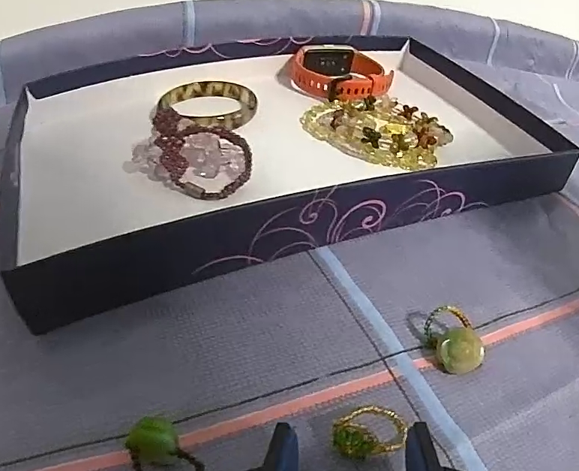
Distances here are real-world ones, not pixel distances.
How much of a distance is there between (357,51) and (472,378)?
271 mm

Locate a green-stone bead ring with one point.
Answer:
(158, 452)

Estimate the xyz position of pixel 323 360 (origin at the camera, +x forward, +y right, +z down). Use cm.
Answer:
(15.1, 1.1, 4.2)

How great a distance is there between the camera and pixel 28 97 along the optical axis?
25.7 cm

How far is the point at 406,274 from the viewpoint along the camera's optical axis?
186 mm

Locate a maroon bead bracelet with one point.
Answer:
(198, 159)

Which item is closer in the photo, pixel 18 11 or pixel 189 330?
pixel 189 330

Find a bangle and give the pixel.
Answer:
(207, 104)

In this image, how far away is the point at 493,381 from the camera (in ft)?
0.482

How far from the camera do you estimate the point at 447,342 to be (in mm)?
150

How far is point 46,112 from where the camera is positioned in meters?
0.266

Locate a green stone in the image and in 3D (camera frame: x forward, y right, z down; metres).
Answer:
[364,435], at (0.123, 0.021, 0.057)

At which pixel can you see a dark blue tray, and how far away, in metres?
[273,238], 0.178 metres

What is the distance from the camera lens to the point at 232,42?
30.8 cm

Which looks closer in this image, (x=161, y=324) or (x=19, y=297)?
(x=19, y=297)

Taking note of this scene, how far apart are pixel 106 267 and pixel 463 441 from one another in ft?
0.435

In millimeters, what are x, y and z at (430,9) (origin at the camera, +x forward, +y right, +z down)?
(434, 138, -246)

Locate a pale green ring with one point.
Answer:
[457,345]

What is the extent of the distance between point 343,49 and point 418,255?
204mm

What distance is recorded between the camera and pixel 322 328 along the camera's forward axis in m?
0.162

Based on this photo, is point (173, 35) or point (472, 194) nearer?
point (472, 194)

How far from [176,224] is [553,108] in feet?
1.204

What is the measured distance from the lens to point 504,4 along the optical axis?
0.466 meters
